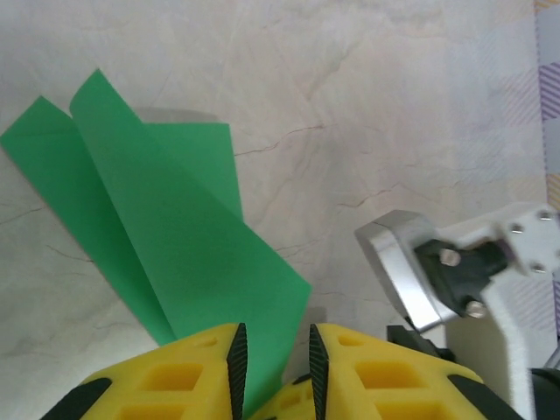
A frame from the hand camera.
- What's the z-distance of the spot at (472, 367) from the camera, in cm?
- Somewhere near 13.5 cm.
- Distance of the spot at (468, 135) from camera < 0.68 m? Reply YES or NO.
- YES
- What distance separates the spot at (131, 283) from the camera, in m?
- Somewhere near 0.123 m.
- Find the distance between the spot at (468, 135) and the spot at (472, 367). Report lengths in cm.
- I'd say 25.3 cm.
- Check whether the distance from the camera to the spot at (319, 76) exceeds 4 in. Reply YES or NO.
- YES
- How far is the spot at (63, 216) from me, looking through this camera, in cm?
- It's 11.0 cm away.
